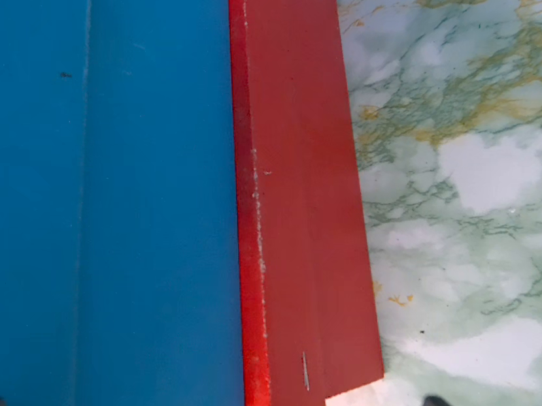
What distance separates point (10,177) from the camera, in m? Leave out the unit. 0.101
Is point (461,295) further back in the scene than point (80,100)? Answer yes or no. yes
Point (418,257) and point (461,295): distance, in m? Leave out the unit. 0.026
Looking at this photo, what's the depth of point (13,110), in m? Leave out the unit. 0.103
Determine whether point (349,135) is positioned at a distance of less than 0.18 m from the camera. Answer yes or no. no
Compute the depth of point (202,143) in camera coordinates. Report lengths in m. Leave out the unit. 0.172
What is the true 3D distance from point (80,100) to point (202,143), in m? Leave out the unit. 0.059
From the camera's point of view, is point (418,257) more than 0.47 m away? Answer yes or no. no
